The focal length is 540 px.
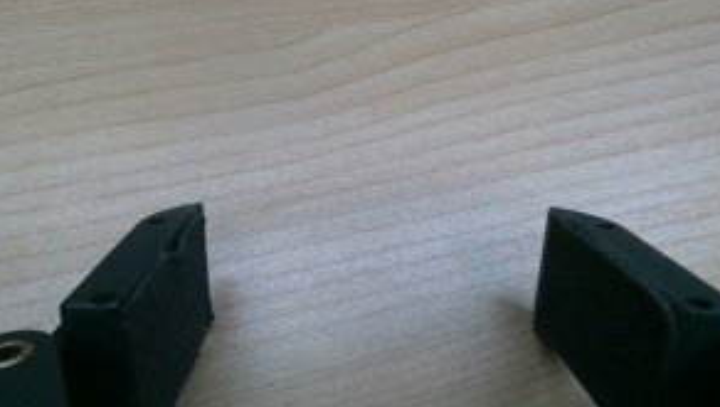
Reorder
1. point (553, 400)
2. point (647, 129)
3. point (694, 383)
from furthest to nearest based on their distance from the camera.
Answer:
point (647, 129) > point (553, 400) > point (694, 383)

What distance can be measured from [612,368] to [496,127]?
0.240 ft

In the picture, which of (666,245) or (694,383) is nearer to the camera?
(694,383)

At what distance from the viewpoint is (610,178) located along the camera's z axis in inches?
5.07

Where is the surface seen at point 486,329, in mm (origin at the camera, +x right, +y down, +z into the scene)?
(25, 25, 108)

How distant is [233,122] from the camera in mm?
130

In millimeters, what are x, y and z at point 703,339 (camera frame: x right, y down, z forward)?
(39, 16, 63)

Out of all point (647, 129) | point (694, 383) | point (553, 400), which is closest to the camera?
point (694, 383)

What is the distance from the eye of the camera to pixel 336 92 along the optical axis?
0.137 m

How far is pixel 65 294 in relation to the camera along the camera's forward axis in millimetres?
105

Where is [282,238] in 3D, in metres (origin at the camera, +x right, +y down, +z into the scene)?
(-0.017, 0.007, 0.115)

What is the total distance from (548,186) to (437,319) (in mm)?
43

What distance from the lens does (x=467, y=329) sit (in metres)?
0.108

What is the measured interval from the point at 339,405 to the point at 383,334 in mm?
16

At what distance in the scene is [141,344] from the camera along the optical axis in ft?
0.216

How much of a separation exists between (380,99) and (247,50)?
0.127 feet

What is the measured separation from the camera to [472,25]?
15.2 centimetres

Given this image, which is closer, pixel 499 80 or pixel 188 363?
pixel 188 363

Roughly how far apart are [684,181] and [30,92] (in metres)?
0.161

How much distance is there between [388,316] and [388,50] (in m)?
0.074

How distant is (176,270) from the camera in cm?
7.7

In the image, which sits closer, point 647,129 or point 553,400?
point 553,400

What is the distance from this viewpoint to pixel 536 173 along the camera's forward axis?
12.8 centimetres
